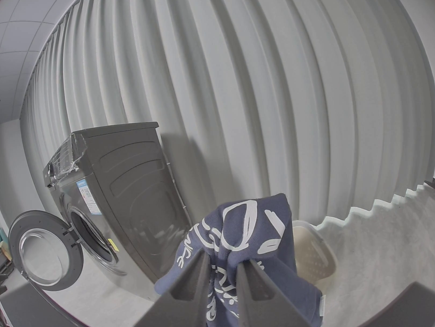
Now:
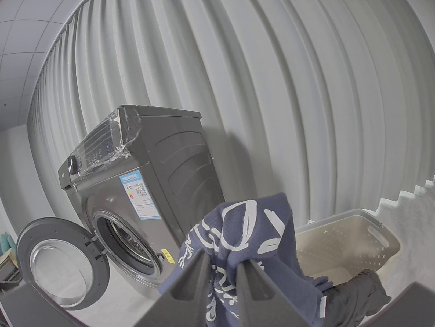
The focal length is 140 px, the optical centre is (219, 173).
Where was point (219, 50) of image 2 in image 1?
[180, 60]
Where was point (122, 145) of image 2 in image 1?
[73, 161]
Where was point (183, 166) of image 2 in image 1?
[128, 173]
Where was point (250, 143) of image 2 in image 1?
[207, 149]
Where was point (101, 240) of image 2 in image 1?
[76, 231]
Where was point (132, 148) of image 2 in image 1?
[80, 164]
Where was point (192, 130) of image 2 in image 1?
[144, 141]
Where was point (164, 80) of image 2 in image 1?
[135, 88]
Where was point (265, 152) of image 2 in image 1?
[223, 158]
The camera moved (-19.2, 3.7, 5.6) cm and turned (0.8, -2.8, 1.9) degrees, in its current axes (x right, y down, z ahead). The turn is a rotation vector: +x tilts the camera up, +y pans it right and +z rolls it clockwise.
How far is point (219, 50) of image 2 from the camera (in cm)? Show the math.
Match in image 1: (180, 60)
Lens distortion: too large to triangulate
Estimated depth ≈ 55.2 cm
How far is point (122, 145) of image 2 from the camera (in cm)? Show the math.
Match in image 1: (73, 161)
Lens distortion: too large to triangulate
Estimated depth ≈ 22.1 cm
